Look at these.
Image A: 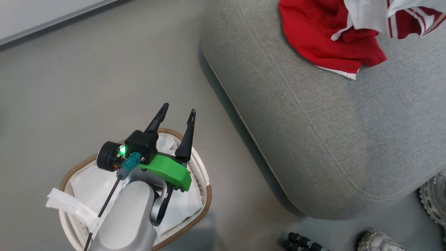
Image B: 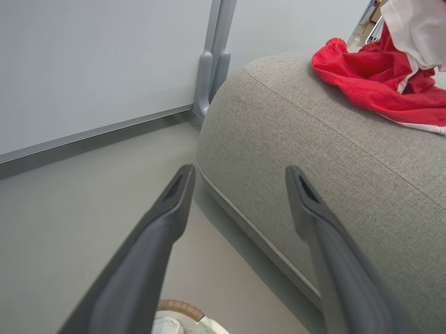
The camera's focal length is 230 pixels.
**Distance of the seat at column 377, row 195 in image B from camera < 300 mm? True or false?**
True

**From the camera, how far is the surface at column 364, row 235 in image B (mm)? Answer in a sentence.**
The surface at column 364, row 235 in image B is at a depth of 253 mm.

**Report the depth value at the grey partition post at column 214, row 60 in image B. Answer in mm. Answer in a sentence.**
The grey partition post at column 214, row 60 in image B is at a depth of 625 mm.

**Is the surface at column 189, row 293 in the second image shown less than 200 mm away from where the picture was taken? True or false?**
False

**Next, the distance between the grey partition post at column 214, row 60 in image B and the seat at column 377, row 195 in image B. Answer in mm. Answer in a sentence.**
As the crow flies, the grey partition post at column 214, row 60 in image B to the seat at column 377, row 195 in image B is 543 mm.

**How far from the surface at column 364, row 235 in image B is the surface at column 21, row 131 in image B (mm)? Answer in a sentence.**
Measured point to point, the surface at column 21, row 131 in image B and the surface at column 364, row 235 in image B are 572 mm apart.

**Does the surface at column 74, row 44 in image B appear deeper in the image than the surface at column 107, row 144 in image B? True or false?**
False

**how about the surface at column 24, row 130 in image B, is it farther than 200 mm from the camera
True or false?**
True

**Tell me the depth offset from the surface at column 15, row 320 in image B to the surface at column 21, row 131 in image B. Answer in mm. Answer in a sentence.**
With the surface at column 15, row 320 in image B set to zero depth, the surface at column 21, row 131 in image B sits at 89 mm.

